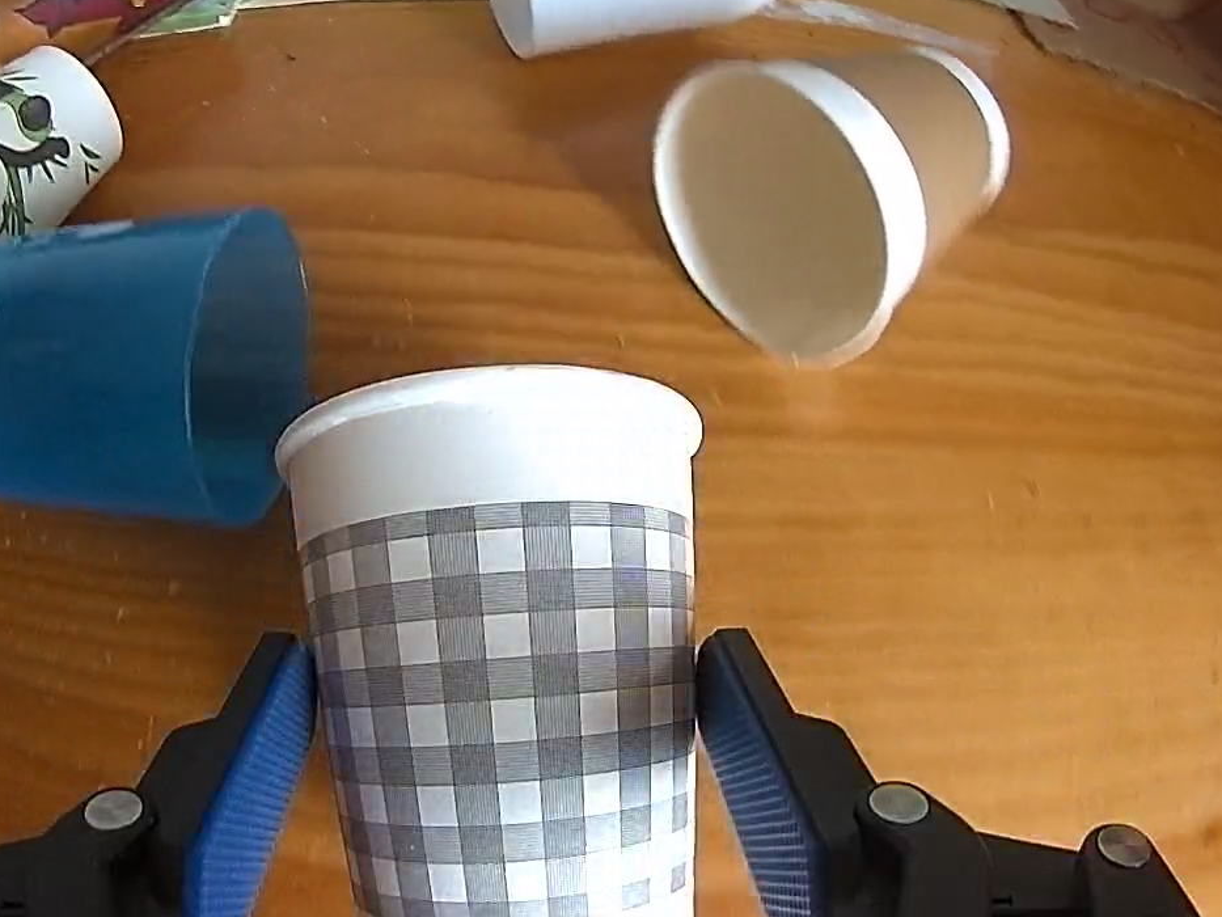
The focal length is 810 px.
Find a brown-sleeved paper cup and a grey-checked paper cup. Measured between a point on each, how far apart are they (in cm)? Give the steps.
Brown-sleeved paper cup: pixel (825, 202), depth ≈ 15.9 cm
Grey-checked paper cup: pixel (504, 680), depth ≈ 9.7 cm
Difference across the image ≈ 10.6 cm
Depth difference = 15.9 − 9.7 = 6.2 cm
Straight-line distance = √(difference across the image² + depth difference²) = √(10.6² + 6.2²) = 12.3 cm
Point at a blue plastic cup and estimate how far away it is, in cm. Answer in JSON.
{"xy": [79, 372], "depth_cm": 14.3}
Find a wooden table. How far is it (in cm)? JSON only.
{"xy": [1087, 562], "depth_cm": 16.9}
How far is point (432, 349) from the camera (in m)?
0.205
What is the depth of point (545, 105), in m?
0.245
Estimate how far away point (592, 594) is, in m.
0.101
